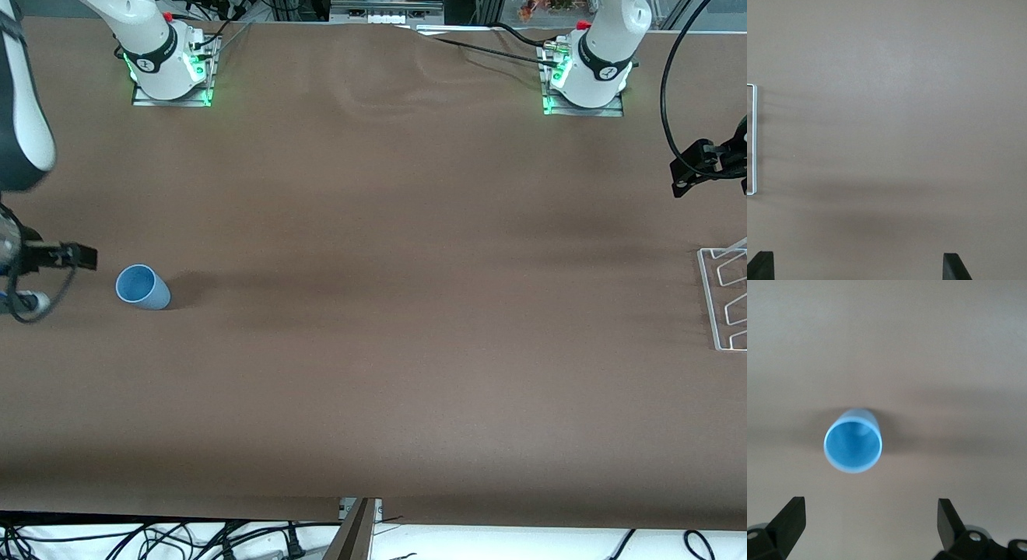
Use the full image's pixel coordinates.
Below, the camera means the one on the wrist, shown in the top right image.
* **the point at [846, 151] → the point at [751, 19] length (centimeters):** 32.1
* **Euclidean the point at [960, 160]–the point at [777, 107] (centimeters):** 38.6
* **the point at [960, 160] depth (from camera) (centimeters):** 58.5
